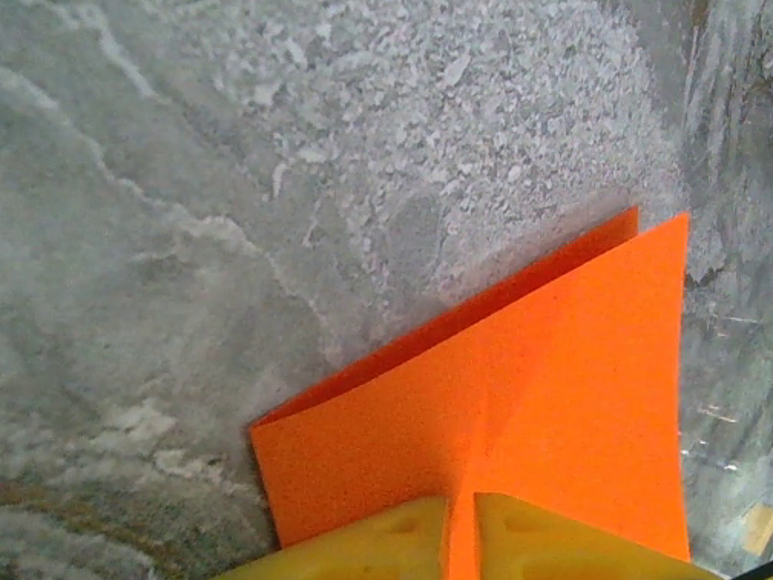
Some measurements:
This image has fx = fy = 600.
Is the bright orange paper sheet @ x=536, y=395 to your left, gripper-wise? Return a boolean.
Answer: false
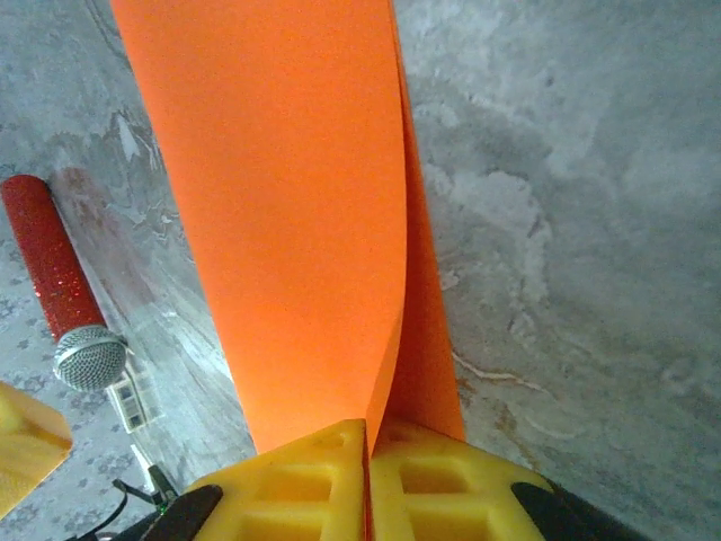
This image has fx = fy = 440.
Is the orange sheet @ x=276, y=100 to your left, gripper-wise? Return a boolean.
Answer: true
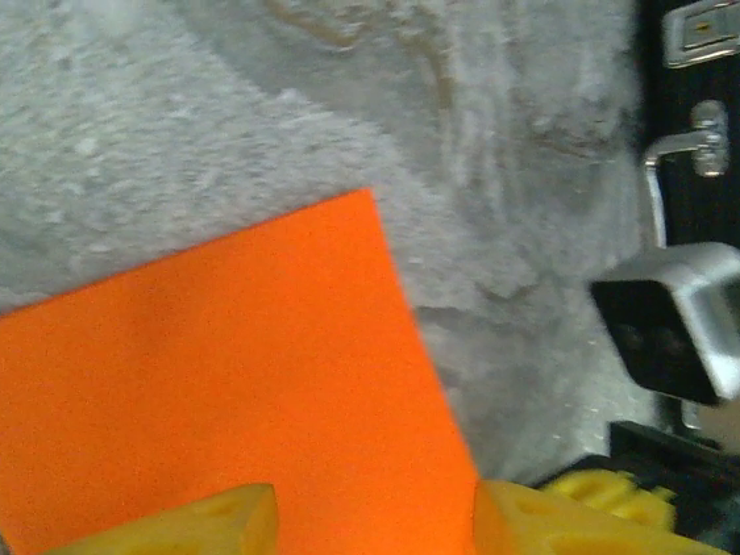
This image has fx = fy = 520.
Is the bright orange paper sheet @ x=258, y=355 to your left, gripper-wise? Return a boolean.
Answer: true
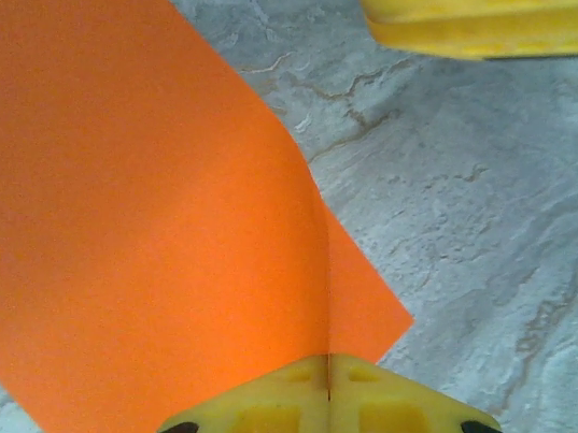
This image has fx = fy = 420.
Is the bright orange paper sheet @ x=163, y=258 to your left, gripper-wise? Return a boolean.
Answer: true
